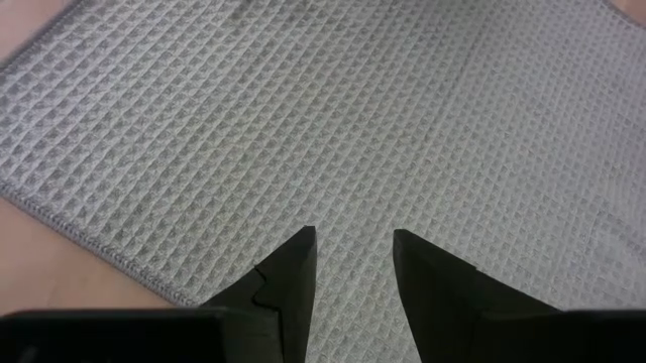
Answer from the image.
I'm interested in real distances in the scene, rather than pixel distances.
> I'm wondering how far pixel (389, 20) is from pixel (126, 76). Answer in a sentence.
I get 157 millimetres.
> From where the camera stands, is pixel (232, 205) or pixel (440, 142) closer? Answer in a sentence.
Pixel (232, 205) is closer to the camera.
> Looking at this photo, what's the depth of pixel (189, 17)? Tell me briefly.
About 181 millimetres from the camera.
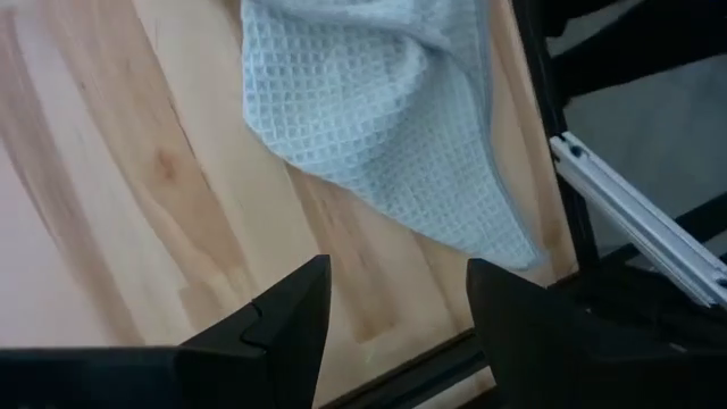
> I'm wondering how far pixel (527, 61) is from pixel (8, 283). Answer in a sentence.
I get 346 millimetres.
> From where the camera stands, is pixel (527, 61) or pixel (443, 83) closer? Answer in a sentence.
Pixel (443, 83) is closer to the camera.
> Looking at this photo, what's the depth of pixel (8, 283)? Tell me briefly.
About 194 millimetres from the camera.
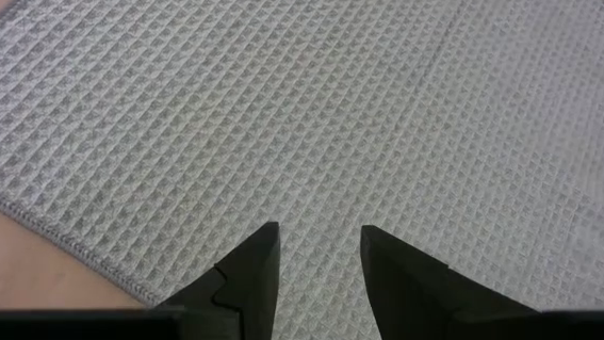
> I'm wondering how far pixel (389, 171) is from pixel (552, 220). Answer in a sentence.
I get 110 millimetres.
> From where the camera stands, is pixel (22, 124) or pixel (389, 171) closer? Answer in a sentence.
Pixel (22, 124) is closer to the camera.
> Looking at this photo, what's the depth of pixel (341, 174)? Tell me briefly.
About 188 millimetres from the camera.
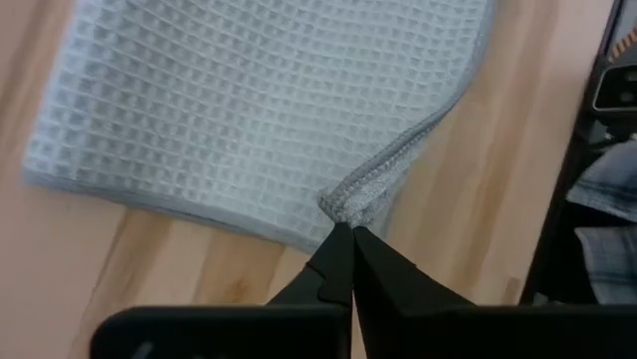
> I'm wondering how far pixel (12, 204) is from pixel (455, 296). Answer in a sentence.
I get 170 millimetres.
> From where the camera stands, is pixel (281, 212) or pixel (128, 85) closer? Answer in a sentence.
Pixel (128, 85) is closer to the camera.
> Looking at this photo, what's the depth of pixel (170, 160)? Tell me briefly.
About 153 millimetres from the camera.
